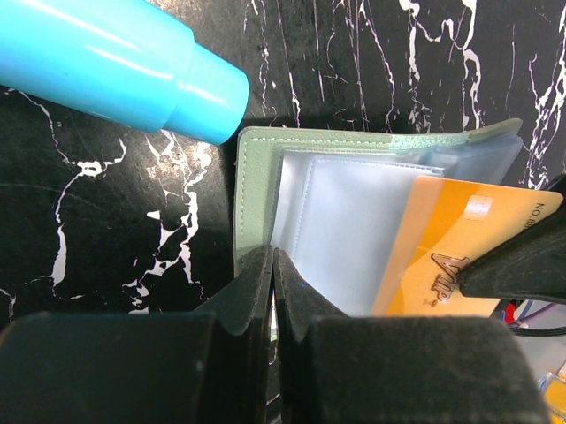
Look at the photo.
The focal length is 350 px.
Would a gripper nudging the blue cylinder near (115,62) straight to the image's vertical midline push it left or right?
right
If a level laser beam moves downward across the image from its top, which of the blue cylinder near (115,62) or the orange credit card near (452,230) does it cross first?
the blue cylinder
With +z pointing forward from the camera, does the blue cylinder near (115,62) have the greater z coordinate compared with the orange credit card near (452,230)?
no
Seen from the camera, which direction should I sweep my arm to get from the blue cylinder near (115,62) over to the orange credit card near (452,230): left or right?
right
